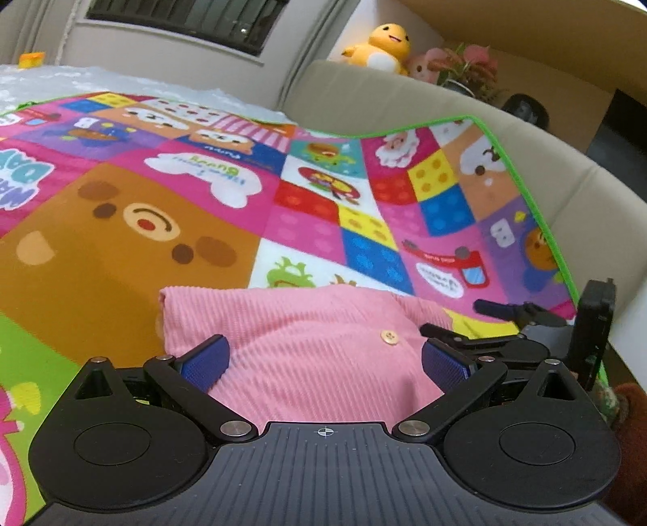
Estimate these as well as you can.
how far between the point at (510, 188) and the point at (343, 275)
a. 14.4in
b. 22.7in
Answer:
a.
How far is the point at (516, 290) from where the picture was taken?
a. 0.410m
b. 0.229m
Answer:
a.
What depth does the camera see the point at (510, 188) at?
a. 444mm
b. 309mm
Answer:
a.
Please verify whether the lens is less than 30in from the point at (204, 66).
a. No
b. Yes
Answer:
a.
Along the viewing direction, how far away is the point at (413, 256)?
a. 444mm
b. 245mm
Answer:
a.
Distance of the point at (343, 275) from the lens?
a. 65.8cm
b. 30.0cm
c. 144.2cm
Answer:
b.
